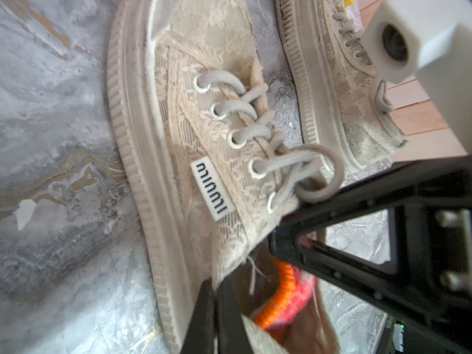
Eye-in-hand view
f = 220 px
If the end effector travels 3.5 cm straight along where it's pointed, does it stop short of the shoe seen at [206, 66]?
Yes.

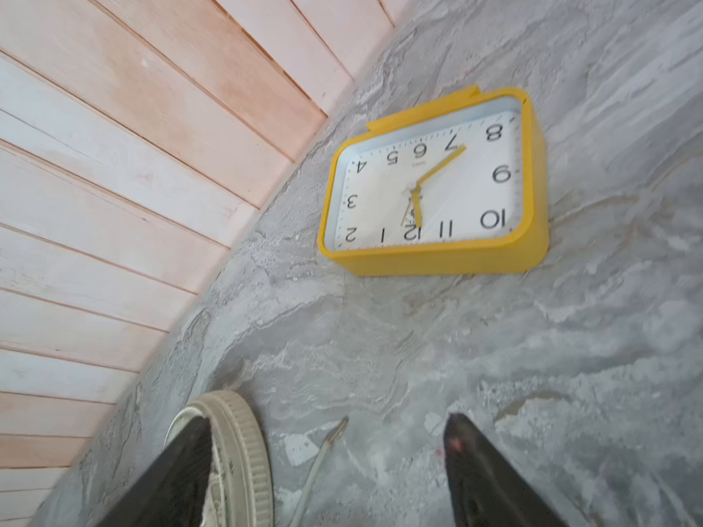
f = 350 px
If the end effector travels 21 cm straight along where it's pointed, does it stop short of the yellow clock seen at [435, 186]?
No.

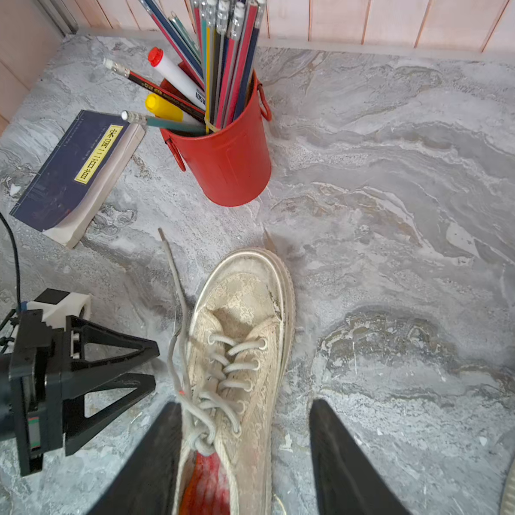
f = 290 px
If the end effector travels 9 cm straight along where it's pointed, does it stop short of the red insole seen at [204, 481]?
No.

